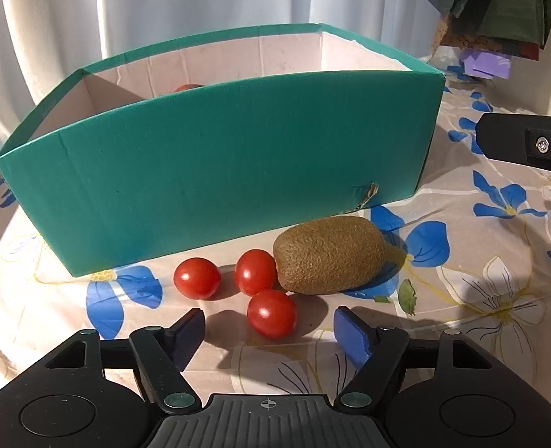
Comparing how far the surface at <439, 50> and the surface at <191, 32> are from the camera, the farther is the surface at <439, 50>.
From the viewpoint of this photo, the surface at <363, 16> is 43.2 centimeters away.
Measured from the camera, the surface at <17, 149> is 10.9 centimeters away.
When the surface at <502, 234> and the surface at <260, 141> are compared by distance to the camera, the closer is the surface at <260, 141>.
